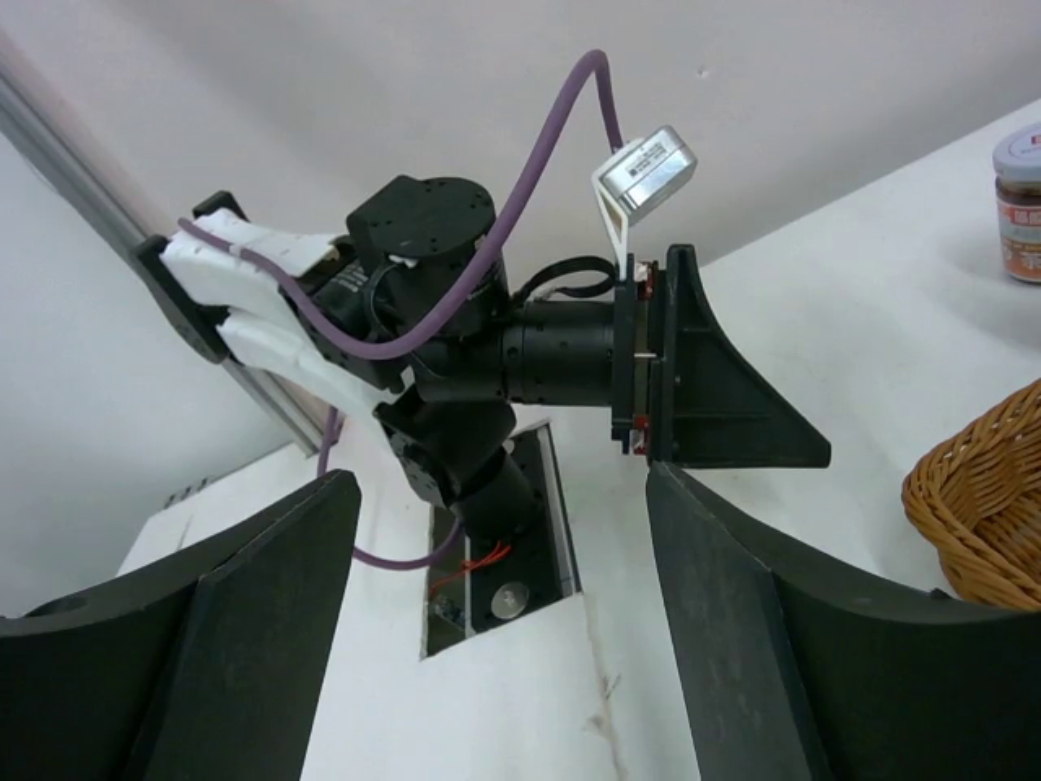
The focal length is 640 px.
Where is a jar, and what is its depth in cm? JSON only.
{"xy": [1017, 155], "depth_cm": 40.9}
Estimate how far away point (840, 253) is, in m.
0.584
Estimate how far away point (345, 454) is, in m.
0.751
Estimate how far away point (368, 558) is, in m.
0.551
